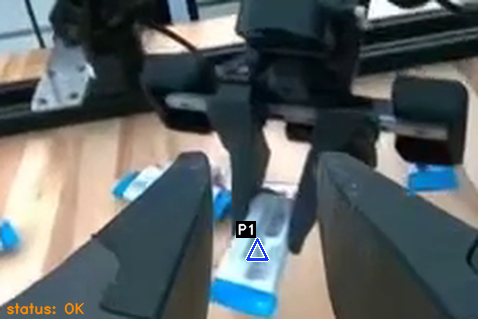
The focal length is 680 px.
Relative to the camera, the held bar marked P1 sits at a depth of 34.3 cm.
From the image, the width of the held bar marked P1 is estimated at 3.0 cm.
